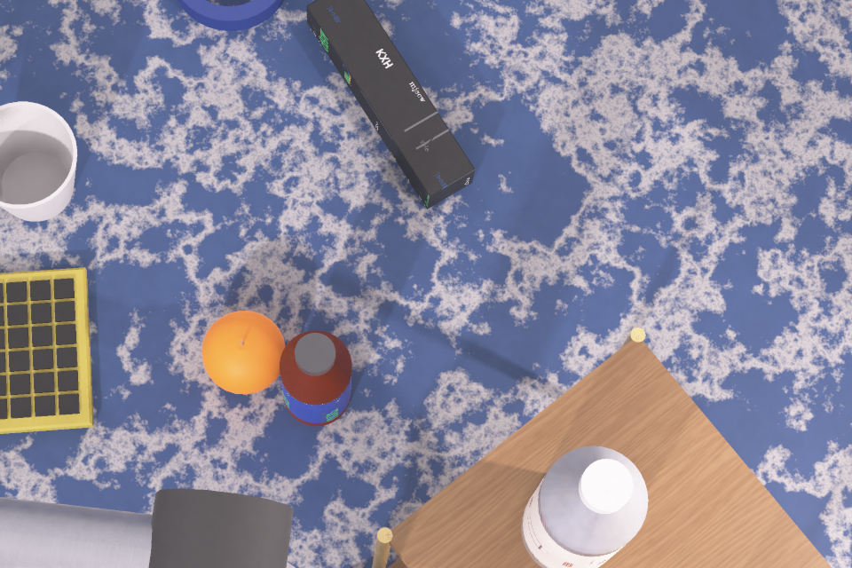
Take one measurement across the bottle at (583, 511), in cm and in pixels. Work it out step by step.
Physical size ~ 6.2 cm
Edge pixels: (546, 474), (620, 548)
Apparent size = sqrt((620 - 546)**2 + (548 - 474)**2) = 105 px
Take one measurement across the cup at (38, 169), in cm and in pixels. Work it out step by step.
Physical size ~ 9.7 cm
Edge pixels: (38, 104), (38, 221)
Apparent size = 221 - 104 = 117 px
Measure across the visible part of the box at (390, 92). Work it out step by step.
Physical size ~ 5.0 cm
Edge pixels: (364, 110), (415, 77)
Apparent size = sqrt((415 - 364)**2 + (110 - 77)**2) = 61 px
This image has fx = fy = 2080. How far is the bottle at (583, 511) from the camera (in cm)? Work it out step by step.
Depth = focal length * physical size / apparent size = 2080 * 6.2 / 105 = 122.8 cm
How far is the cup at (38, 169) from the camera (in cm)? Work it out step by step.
Depth = focal length * physical size / apparent size = 2080 * 9.7 / 117 = 172.4 cm
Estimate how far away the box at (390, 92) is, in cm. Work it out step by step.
Depth = focal length * physical size / apparent size = 2080 * 5.0 / 61 = 170.5 cm
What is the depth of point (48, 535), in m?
1.043
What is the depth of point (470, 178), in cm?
171.4
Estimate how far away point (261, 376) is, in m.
1.635
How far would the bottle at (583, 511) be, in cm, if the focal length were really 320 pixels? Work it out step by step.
Depth = focal length * physical size / apparent size = 320 * 6.2 / 105 = 18.9 cm
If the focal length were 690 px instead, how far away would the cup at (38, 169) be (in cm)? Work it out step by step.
Depth = focal length * physical size / apparent size = 690 * 9.7 / 117 = 57.2 cm
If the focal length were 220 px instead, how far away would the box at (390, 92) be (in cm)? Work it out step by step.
Depth = focal length * physical size / apparent size = 220 * 5.0 / 61 = 18.0 cm
